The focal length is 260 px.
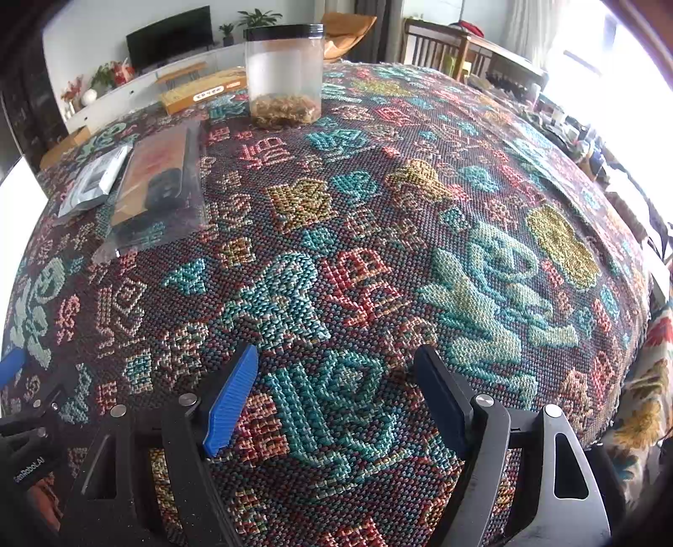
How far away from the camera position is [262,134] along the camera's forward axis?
23.6 centimetres

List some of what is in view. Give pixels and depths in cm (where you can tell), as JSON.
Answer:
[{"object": "cloth", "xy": [379, 236], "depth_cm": 16.3}, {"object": "pouch", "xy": [95, 179]}, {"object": "bag", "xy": [158, 185], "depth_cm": 17.4}]

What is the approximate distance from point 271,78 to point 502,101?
805 mm

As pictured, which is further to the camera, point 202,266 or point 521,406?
point 202,266

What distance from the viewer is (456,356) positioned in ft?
0.40

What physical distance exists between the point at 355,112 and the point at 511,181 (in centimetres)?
19.9

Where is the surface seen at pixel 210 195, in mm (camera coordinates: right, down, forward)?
(-97, -66, 183)

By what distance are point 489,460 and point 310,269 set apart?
12.6 cm

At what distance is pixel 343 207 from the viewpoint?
17.6 cm

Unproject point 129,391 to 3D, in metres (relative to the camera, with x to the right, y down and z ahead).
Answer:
(-0.114, 0.063, 0.102)

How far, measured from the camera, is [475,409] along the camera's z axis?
0.220 feet

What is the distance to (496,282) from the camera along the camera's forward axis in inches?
5.83

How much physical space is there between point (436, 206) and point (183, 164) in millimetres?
218

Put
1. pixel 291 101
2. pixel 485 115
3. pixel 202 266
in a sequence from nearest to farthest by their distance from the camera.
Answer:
1. pixel 202 266
2. pixel 291 101
3. pixel 485 115

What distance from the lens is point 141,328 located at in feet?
0.40

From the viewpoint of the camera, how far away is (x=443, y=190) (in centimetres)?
19.1

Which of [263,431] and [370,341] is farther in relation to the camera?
[370,341]

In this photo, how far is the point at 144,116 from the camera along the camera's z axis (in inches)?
12.09
